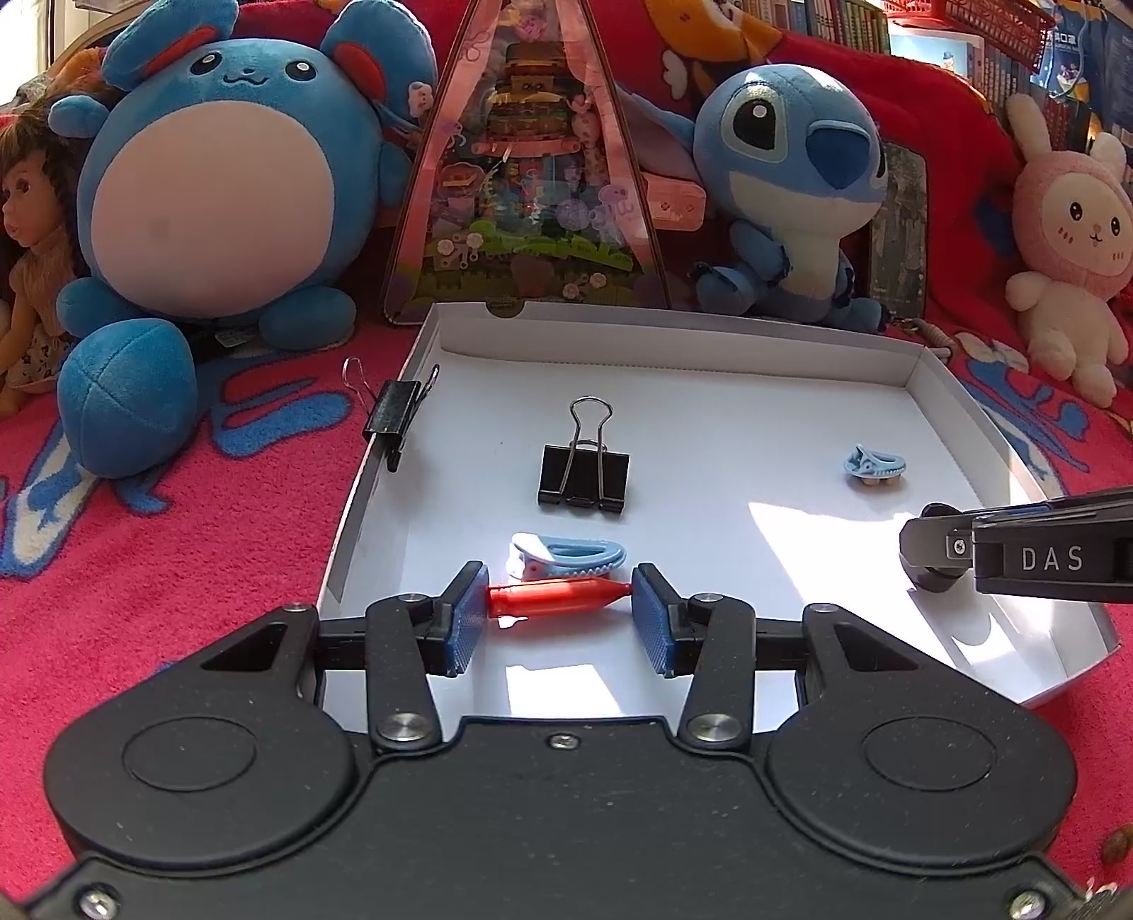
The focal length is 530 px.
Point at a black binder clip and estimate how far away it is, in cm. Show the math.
Position in the image: (580, 477)
Opposite edges: (544, 447), (629, 457)
Span in the image = √((629 − 544)² + (457 − 447)²) = 86 px
Physical span ≈ 3.3 cm
Depth = focal length × physical span / span in the image = 530 × 3.3 / 86 = 20.3 cm
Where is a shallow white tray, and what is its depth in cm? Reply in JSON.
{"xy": [737, 423], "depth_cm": 25.0}
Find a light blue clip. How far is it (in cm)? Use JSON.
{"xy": [863, 464], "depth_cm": 21.8}
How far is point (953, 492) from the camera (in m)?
0.222
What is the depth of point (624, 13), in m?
0.291
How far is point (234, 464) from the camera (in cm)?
20.6
